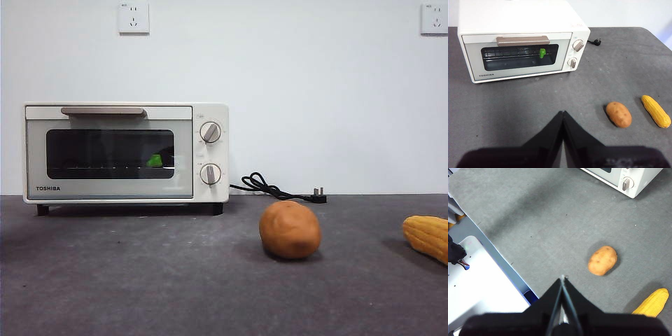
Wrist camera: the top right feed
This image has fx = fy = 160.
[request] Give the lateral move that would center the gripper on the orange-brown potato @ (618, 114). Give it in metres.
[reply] right 0.174 metres
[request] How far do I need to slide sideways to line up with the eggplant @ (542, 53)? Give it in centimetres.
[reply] left 6.6 centimetres
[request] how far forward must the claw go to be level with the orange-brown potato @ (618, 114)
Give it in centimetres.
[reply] 32.8 centimetres
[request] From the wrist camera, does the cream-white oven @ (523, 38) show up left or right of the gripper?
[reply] left
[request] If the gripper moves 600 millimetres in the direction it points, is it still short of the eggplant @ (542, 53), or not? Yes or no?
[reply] no
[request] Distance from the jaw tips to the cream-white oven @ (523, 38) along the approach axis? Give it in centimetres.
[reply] 32.8 centimetres
